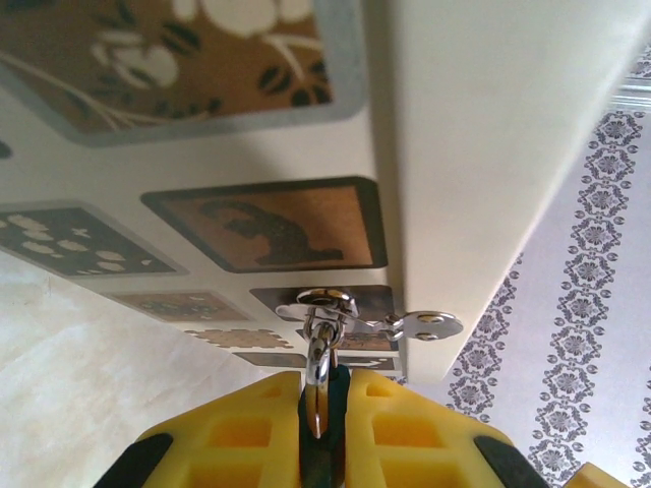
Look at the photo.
**Now find how far the point at (576, 419) is from the point at (508, 376). (Unit: centimetres)**
11.1 cm

**Relative to the camera, is the point at (410, 294) farther off than the point at (623, 402)? (Y/N)**
N

**Depth of the point at (628, 293) from the viewer (centimetres)?**
61.2 cm

**Please tell me the depth of the point at (508, 376) as seen from the camera. (Unit: centimetres)**
64.2 cm

**Of the point at (577, 241) and the point at (404, 400), which is a longer way from the camera?**
the point at (577, 241)

**What distance separates the point at (576, 419) from the camera (centimetres)?**
60.8 cm

**Using depth, how far is the point at (410, 294) from the point at (628, 293) (centimetres)?**
71.1 cm

